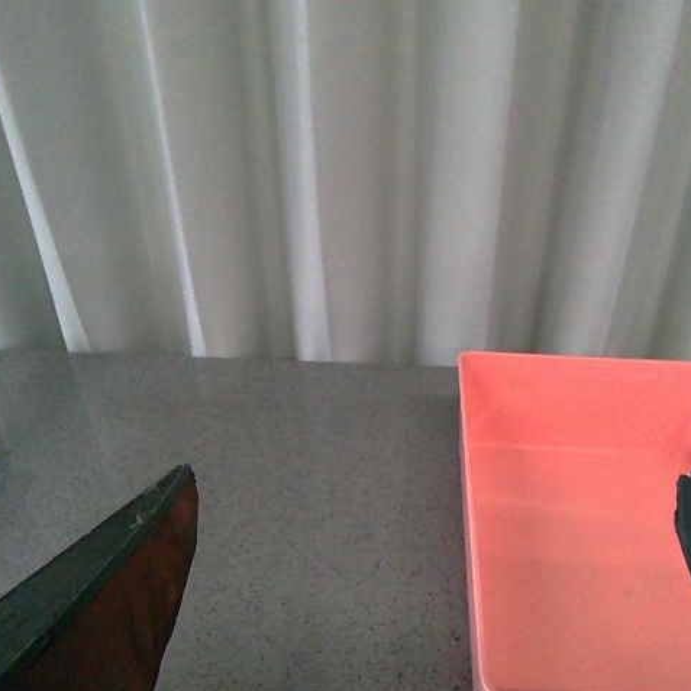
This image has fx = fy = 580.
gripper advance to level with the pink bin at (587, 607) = 7.5 inches
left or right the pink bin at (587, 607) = right
